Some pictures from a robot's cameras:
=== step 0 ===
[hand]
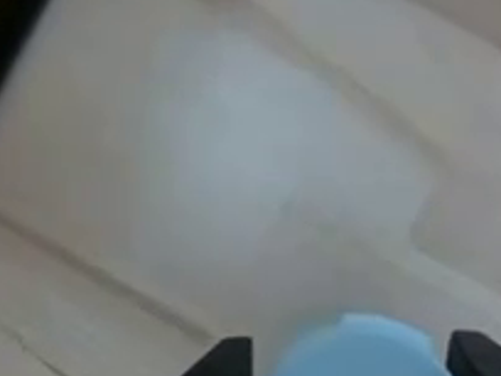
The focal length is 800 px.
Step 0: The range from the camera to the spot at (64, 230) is 0.165 m.
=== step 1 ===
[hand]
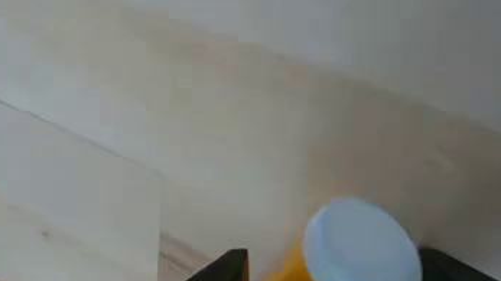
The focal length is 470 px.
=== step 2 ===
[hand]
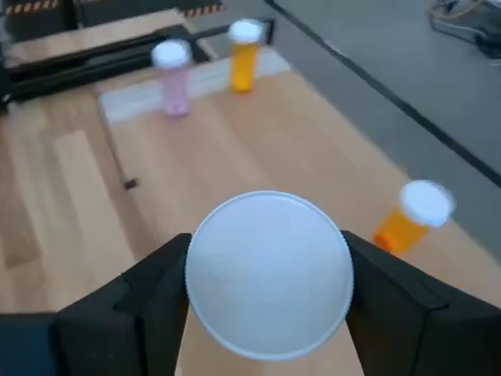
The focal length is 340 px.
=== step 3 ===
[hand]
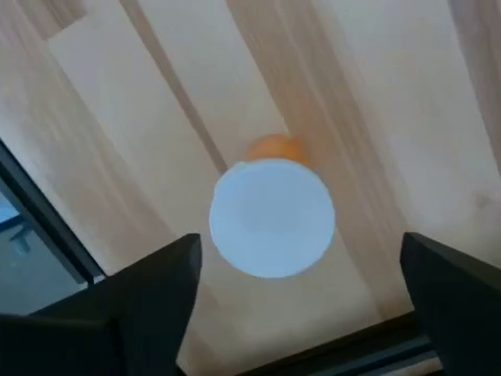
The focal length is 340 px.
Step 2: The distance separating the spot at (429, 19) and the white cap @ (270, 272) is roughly 3.161 m.
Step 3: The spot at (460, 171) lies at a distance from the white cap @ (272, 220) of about 0.116 m.
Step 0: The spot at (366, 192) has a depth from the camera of 0.162 m.
